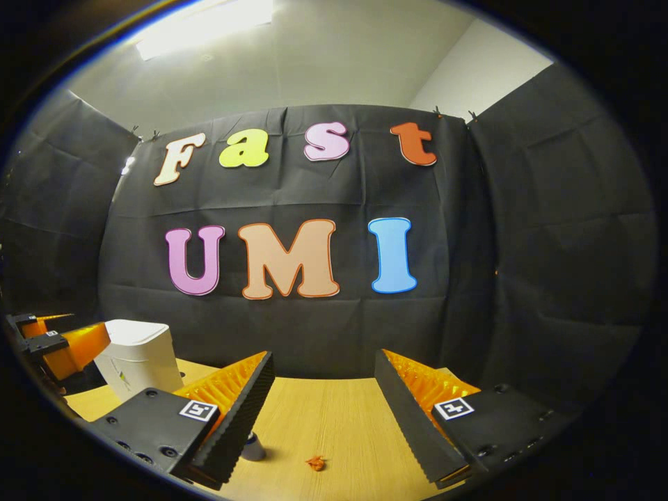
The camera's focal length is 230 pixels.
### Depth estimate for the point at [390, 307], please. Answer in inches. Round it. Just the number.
30

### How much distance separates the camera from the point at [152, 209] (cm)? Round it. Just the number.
82

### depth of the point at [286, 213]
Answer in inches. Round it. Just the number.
32

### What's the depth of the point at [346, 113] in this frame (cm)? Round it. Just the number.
93

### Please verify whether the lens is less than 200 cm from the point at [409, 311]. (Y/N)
Y

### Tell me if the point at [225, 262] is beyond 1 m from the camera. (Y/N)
N

